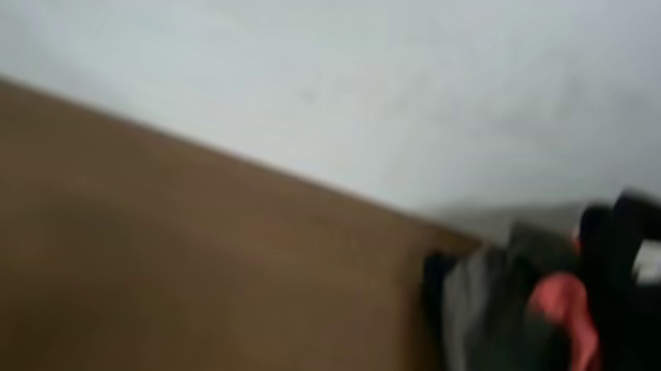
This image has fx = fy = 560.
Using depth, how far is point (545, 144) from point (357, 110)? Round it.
I'd say 18 cm.
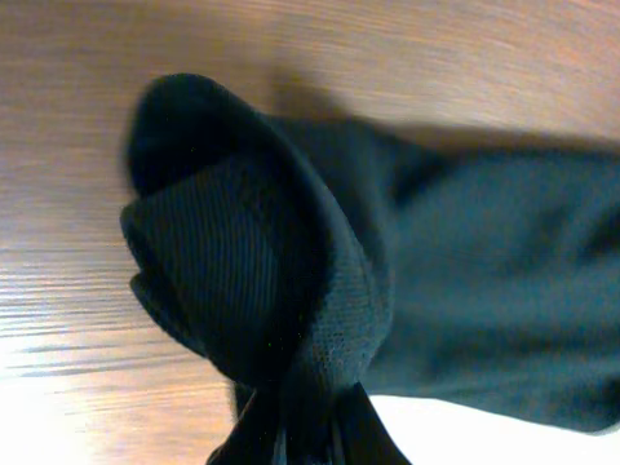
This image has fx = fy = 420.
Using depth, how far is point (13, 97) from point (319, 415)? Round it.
I'd say 13 cm.
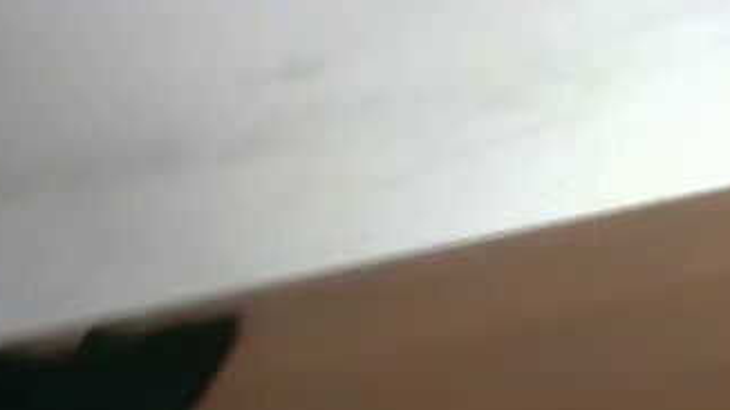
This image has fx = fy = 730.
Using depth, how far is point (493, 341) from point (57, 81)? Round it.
I'd say 37 cm.
